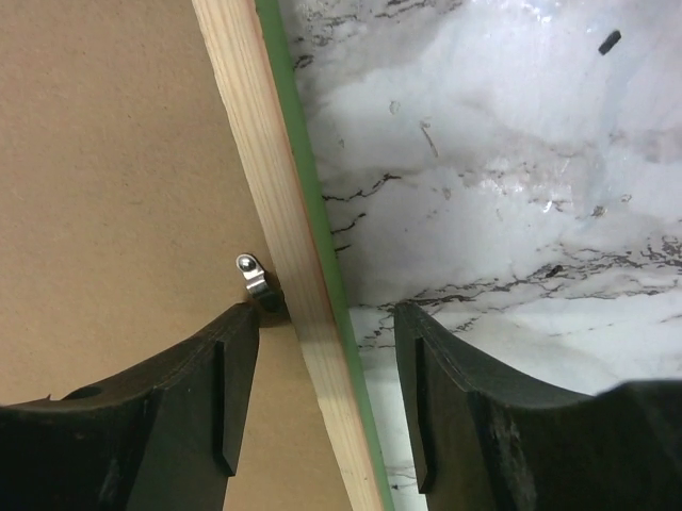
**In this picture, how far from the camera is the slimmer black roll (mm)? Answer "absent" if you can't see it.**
absent

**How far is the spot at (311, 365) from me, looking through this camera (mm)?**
approx. 154 mm

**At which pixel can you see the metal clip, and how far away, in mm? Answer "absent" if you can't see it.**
(253, 273), 150 mm

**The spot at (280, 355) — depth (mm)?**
approx. 170 mm

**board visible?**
yes

